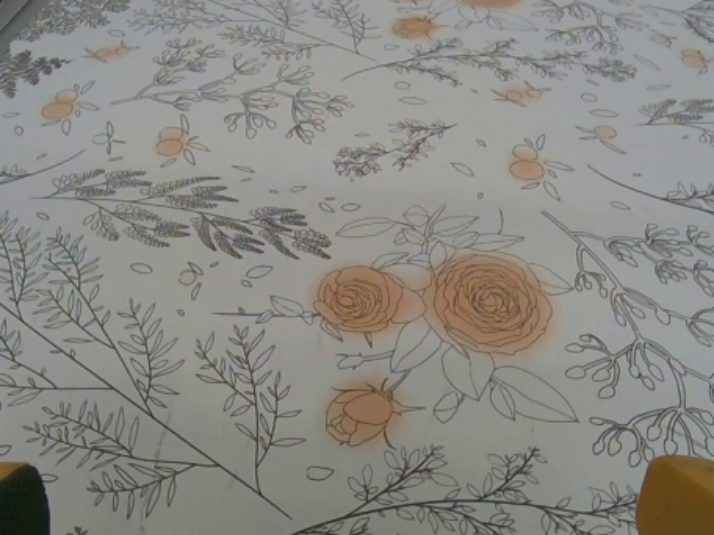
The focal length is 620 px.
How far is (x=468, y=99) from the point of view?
10.48 inches

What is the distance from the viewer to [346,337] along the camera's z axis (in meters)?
0.191

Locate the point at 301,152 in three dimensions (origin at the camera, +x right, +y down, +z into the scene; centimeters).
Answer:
(-2.2, -4.6, 24.3)

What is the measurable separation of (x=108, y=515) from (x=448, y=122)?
7.45 inches

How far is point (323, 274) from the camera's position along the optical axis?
20.5cm

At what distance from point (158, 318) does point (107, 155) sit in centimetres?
8.5

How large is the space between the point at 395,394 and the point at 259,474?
4.4 cm

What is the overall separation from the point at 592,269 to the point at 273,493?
0.415 ft

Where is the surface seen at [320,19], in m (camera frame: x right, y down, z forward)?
(-0.018, -0.124, 0.304)

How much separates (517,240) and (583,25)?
0.492ft

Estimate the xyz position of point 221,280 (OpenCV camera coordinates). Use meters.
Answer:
(-0.045, 0.004, 0.203)

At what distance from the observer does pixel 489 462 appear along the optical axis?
0.551ft

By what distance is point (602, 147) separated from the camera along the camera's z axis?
24.9 centimetres

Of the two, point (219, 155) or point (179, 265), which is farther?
point (219, 155)

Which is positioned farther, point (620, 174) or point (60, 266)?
point (620, 174)

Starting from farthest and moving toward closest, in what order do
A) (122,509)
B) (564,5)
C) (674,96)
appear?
1. (564,5)
2. (674,96)
3. (122,509)

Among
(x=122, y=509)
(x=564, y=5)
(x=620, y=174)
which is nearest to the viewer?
(x=122, y=509)

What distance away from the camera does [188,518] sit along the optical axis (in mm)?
155

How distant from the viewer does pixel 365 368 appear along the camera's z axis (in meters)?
0.184

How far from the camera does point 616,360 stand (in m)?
0.188

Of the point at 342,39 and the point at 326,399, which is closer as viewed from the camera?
the point at 326,399

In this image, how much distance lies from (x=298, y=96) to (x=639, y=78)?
0.152 m

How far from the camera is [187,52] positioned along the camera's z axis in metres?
0.285
